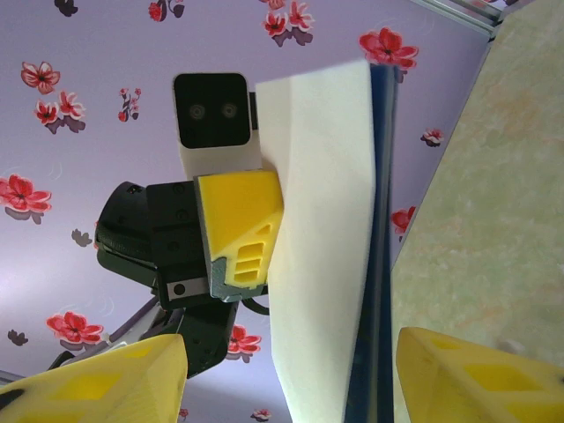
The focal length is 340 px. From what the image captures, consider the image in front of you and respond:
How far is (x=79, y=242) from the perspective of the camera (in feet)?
2.285

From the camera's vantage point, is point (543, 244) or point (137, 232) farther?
point (543, 244)

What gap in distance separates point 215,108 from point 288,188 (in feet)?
0.337

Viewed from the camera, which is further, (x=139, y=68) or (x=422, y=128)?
(x=422, y=128)

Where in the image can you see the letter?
[326, 229]

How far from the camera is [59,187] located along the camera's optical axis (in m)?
0.674

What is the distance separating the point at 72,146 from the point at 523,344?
0.767 m

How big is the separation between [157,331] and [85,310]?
53.7cm

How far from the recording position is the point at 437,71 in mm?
667

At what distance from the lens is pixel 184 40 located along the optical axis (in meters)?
0.637

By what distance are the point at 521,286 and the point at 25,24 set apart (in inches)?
34.26

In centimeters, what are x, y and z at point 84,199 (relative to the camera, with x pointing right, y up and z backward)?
(-40.0, 2.5, -68.1)

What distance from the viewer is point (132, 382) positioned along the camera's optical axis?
0.066 m

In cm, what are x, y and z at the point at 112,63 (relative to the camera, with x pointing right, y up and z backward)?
(-32.3, 28.0, -63.8)

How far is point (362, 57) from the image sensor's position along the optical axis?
657 mm

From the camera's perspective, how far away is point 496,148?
0.467 meters

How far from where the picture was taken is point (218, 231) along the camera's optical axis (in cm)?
12.2

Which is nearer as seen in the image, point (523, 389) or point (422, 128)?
point (523, 389)
